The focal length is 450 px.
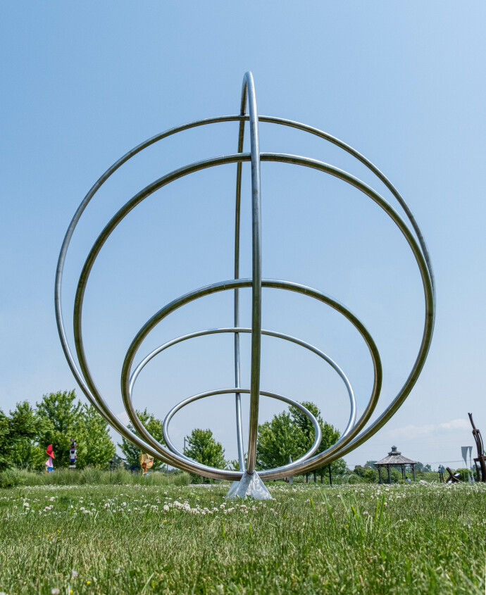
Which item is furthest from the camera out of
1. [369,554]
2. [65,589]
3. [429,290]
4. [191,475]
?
[191,475]

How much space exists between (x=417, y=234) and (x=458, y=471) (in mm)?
46919

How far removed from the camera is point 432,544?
2.62m

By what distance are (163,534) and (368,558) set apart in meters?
1.79

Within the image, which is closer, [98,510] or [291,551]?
[291,551]

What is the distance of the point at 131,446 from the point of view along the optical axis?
41.0 m

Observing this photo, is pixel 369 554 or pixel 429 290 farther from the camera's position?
pixel 429 290

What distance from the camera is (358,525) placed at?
2877 millimetres

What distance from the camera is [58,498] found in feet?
23.4

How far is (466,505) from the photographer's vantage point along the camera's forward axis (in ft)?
16.7

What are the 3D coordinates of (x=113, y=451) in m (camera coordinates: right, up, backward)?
(-11.76, -13.89, -40.44)

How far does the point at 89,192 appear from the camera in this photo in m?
7.07

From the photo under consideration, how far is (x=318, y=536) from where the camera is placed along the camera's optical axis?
2955 mm

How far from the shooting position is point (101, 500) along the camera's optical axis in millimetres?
6797

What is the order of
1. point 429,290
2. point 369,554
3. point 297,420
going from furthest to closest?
point 297,420
point 429,290
point 369,554

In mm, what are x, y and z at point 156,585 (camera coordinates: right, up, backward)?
(-393, -1301, -2018)

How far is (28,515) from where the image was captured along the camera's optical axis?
498cm

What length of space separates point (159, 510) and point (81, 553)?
280 centimetres

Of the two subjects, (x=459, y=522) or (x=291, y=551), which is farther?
(x=459, y=522)

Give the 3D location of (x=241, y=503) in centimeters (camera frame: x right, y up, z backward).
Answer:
(-2, -271, -589)

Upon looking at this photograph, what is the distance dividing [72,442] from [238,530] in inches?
1341

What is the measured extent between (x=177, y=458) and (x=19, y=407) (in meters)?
30.7

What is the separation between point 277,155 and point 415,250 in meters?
2.31
